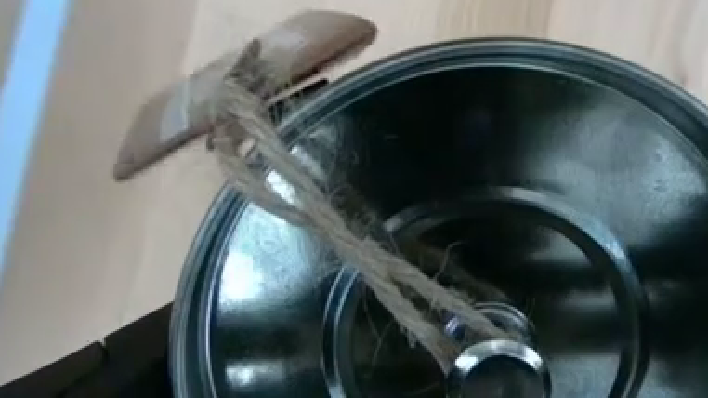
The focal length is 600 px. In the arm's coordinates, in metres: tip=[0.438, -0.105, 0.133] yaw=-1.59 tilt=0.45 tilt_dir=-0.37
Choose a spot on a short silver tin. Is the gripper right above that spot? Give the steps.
Short silver tin: pixel (495, 279)
Going straight down, the gripper lands at: (462, 296)
Offset right in the picture: about -0.001 m
Offset up in the picture: about 0.005 m
Picture right, in the arm's axes = (cos(yaw), sin(yaw)) = (cos(-1.59), sin(-1.59)) = (-0.019, -1.000)
Picture up, in the arm's axes = (-sin(yaw), cos(yaw)) = (1.000, -0.019)
Move = offset right * picture right + offset up * picture up = -0.001 * (-0.019, -1.000) + 0.005 * (1.000, -0.019) = (0.005, 0.001) m
Goal = tip + move = (0.438, -0.105) + (0.005, 0.001) = (0.443, -0.104) m
Distance to move = sqrt(0.005^2 + 0.001^2) = 0.005 m
Lined up (within 0.02 m)? 0.005 < 0.02, so yes
